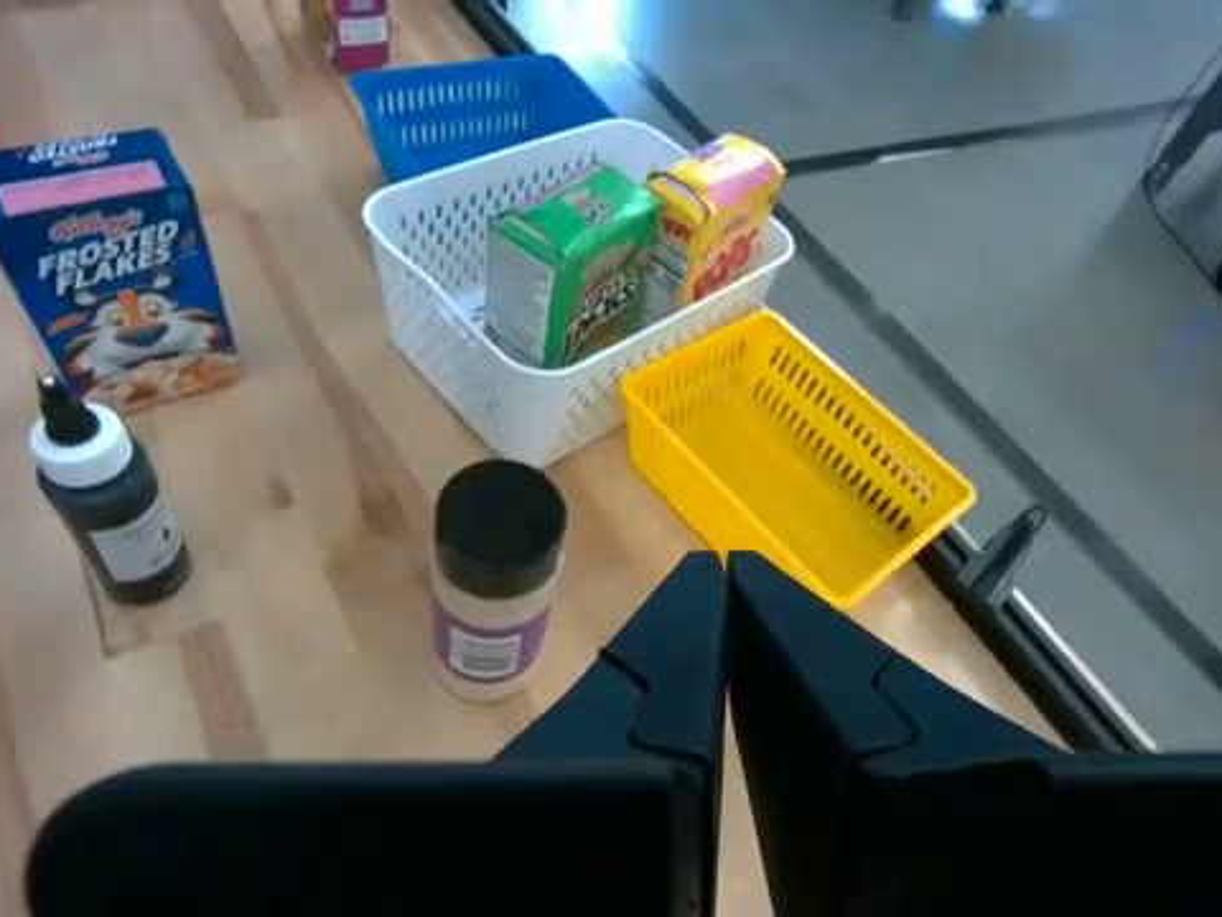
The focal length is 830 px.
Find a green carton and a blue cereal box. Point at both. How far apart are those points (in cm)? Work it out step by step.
Green carton: at (558, 281), depth ≈ 34.6 cm
Blue cereal box: at (113, 268), depth ≈ 34.2 cm
Difference in the image plane ≈ 18.5 cm
Depth difference = 34.6 - 34.2 = 0.4 cm
Straight-line distance = √(difference in the image plane² + depth difference²) = √(18.5² + 0.4²) = 18.5 cm
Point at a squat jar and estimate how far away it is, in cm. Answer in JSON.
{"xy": [492, 574], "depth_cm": 26.9}
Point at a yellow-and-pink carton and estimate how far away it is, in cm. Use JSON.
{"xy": [719, 207], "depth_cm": 38.4}
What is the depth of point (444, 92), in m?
0.557
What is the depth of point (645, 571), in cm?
40.4
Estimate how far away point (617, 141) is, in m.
0.495
